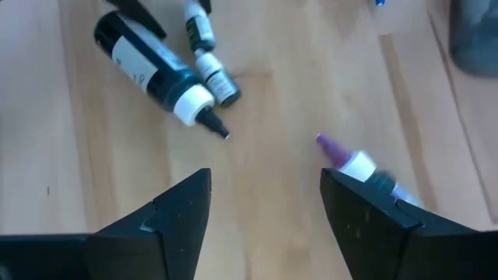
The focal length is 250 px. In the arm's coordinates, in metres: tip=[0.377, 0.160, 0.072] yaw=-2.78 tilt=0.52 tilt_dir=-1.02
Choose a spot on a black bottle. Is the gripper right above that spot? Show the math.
Black bottle: at (151, 65)
Going straight down, the gripper lands at: (274, 181)
Offset right in the image ≈ -0.081 m
Offset up in the image ≈ 0.078 m
Image right, in the arm's axes = (cos(yaw), sin(yaw)) = (cos(-2.78), sin(-2.78)) = (-0.935, -0.354)
Image up, in the arm's axes = (-sin(yaw), cos(yaw)) = (0.354, -0.935)
Move = offset right × image right + offset up × image up = -0.081 × (-0.935, -0.354) + 0.078 × (0.354, -0.935) = (0.103, -0.044) m
New position = tip + move = (0.377, 0.160) + (0.103, -0.044) = (0.480, 0.116) m
Distance to move = √(0.103² + (-0.044)²) = 0.112 m
Lined up (within 0.02 m)? 0.112 ≥ 0.02, so no
